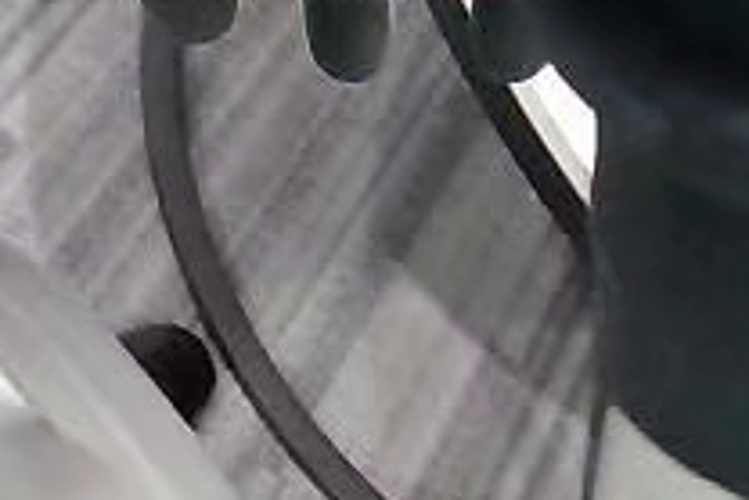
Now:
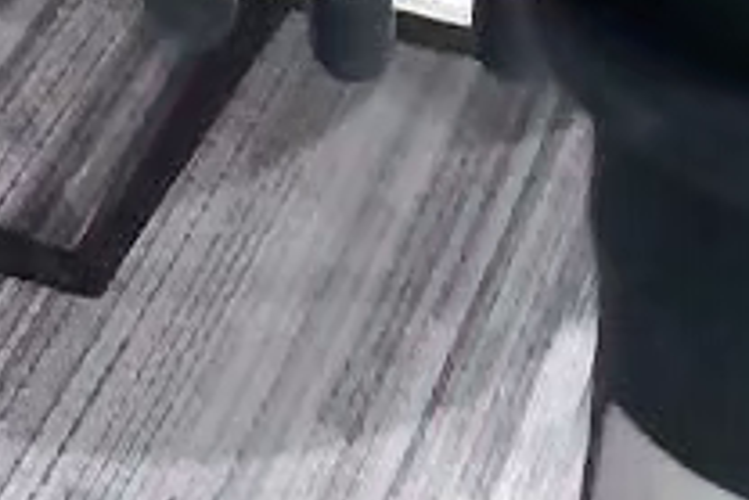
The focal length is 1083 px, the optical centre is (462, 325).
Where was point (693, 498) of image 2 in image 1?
on the gripper
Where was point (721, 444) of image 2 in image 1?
on the gripper
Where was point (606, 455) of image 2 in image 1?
on the gripper
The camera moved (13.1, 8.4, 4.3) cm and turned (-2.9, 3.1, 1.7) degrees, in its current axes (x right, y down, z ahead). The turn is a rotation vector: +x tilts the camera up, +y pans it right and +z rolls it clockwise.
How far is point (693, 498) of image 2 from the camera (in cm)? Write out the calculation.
Match in image 1: it moves with the camera, so can't triangulate
Depth ≈ 6.9 cm
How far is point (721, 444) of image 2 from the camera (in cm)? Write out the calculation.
Match in image 1: it moves with the camera, so can't triangulate
Depth ≈ 6.4 cm
